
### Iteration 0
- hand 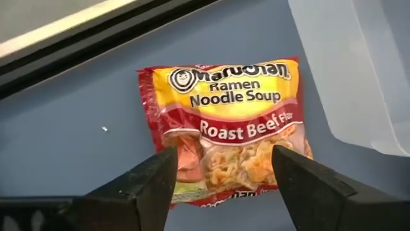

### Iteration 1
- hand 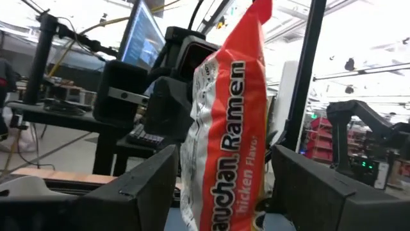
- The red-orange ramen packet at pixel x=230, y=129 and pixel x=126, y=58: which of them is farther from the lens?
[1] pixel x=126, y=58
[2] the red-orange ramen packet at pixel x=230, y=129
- [1] pixel x=126, y=58
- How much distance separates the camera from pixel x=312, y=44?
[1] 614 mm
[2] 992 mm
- [1] 614 mm
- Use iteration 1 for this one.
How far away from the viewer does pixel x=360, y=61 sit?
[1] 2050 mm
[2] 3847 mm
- [2] 3847 mm
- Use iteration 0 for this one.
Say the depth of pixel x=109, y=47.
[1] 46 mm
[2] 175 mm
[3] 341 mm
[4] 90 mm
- [2] 175 mm
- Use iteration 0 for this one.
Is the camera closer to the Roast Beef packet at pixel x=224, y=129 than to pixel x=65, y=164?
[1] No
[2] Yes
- [2] Yes
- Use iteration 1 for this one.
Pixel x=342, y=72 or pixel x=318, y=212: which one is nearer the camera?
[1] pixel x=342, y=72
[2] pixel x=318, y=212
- [2] pixel x=318, y=212
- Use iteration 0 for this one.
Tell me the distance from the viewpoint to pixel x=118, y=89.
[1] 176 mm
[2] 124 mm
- [1] 176 mm
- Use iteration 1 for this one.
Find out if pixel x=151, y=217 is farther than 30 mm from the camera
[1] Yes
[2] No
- [1] Yes
